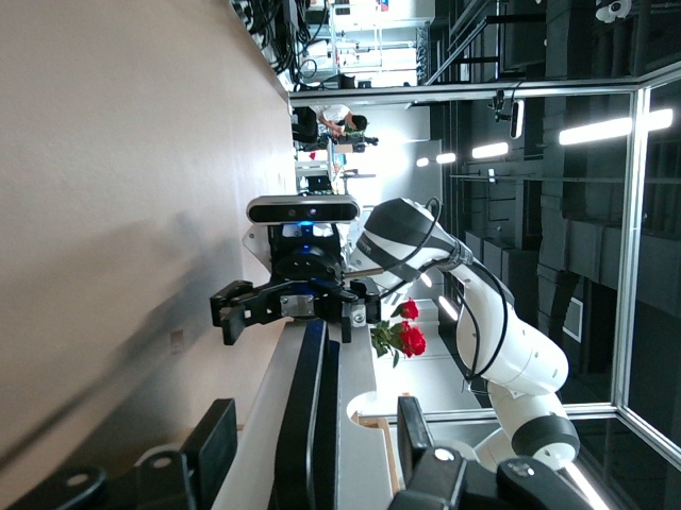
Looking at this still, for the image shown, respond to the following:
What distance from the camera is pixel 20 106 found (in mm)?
230

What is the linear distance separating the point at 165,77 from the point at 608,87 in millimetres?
1488

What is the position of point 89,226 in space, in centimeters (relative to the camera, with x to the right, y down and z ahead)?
(-17.7, -2.3, 28.6)

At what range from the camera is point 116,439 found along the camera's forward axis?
0.301 meters

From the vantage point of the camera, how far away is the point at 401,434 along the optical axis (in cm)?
14.5

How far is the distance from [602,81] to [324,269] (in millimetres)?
1462

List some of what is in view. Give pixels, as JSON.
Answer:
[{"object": "handle", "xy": [315, 414]}]

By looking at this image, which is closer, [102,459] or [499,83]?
[102,459]

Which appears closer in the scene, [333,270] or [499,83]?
[333,270]

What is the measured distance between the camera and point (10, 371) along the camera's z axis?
213mm

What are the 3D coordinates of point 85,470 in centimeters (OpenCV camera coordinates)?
(-6.6, 5.4, 10.5)

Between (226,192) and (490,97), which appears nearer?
(226,192)

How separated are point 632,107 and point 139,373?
67.95 inches

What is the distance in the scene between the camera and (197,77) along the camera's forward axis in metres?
0.515

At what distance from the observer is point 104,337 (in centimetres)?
29.5

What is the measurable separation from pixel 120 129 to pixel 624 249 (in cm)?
163.2

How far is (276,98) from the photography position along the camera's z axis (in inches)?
45.71

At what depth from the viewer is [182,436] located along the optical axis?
0.413 metres
